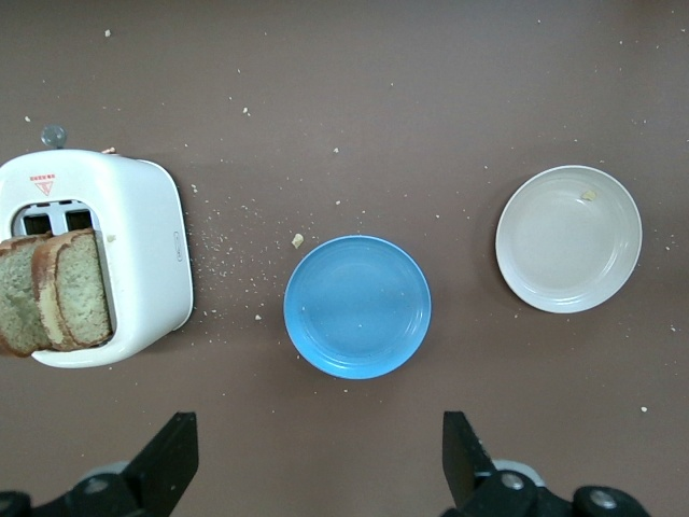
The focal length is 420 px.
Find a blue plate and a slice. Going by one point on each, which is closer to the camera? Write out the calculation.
Blue plate: at (357, 296), depth ≈ 57.7 cm
Slice: at (66, 264), depth ≈ 37.1 cm
Comparison: 37.1 < 57.7
Closer: slice
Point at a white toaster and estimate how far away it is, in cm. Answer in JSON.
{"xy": [60, 191], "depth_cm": 40.4}
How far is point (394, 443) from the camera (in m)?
0.610
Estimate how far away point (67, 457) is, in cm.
61.0
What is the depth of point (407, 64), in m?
0.544
